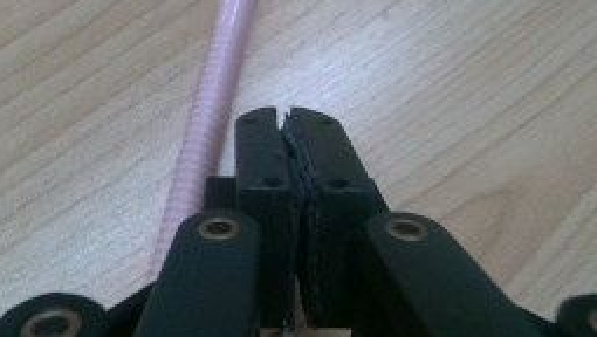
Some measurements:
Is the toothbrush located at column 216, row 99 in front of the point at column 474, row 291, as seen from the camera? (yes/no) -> no
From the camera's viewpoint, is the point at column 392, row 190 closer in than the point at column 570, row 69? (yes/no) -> yes
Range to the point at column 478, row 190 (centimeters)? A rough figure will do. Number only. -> 13
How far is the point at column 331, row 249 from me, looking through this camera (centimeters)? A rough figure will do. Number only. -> 8
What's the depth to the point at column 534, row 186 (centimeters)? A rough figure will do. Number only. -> 13
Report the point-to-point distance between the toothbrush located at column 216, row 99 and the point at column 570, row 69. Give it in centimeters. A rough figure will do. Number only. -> 10
